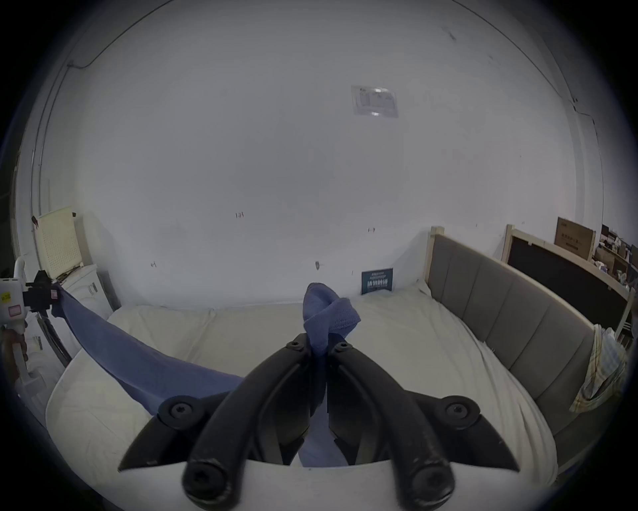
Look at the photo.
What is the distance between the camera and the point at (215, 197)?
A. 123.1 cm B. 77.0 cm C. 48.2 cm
B. 77.0 cm

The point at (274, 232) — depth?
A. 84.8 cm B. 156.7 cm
A. 84.8 cm

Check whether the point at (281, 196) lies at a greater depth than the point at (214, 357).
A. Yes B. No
A. Yes

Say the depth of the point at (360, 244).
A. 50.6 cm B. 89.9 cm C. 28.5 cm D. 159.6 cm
B. 89.9 cm

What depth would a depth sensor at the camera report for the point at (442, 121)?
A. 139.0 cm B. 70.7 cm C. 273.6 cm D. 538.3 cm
B. 70.7 cm

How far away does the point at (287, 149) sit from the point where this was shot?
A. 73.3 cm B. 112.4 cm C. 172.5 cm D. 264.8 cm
A. 73.3 cm

